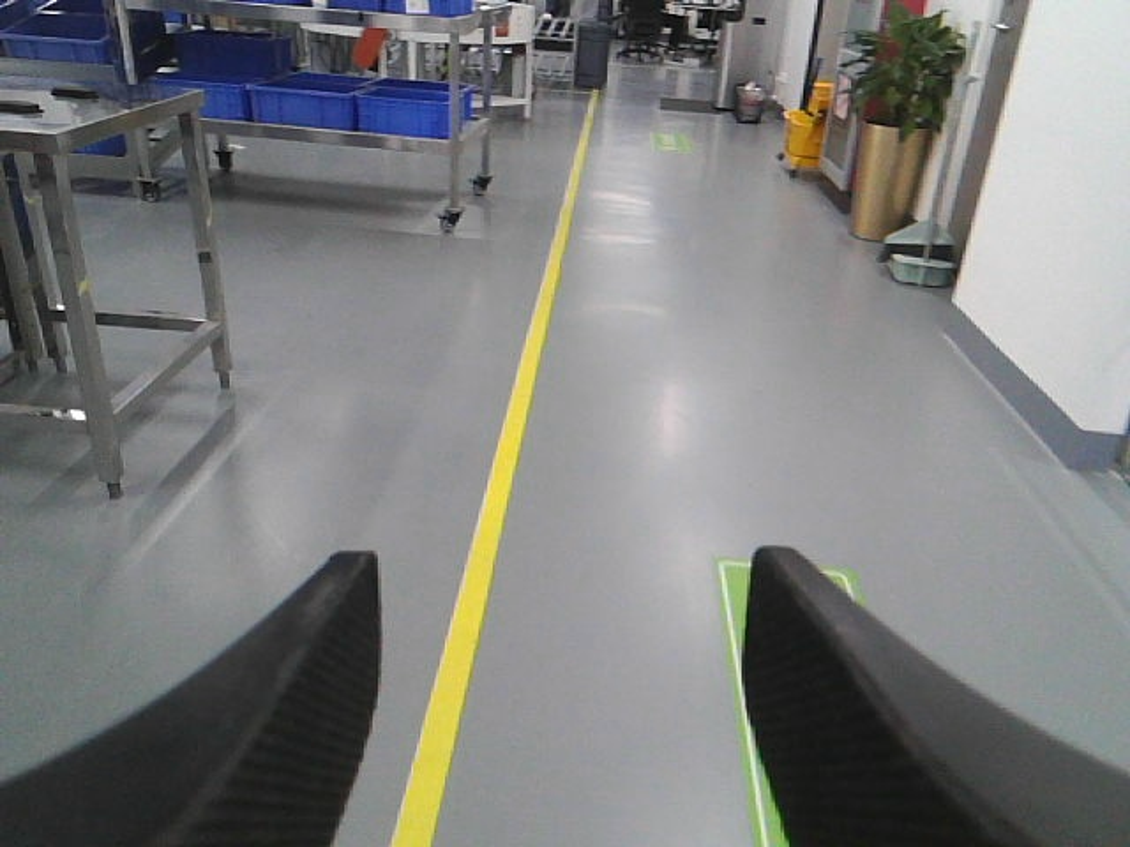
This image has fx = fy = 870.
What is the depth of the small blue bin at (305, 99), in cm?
396.4
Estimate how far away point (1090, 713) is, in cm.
156.5
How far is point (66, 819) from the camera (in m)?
0.06
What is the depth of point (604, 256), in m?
3.84
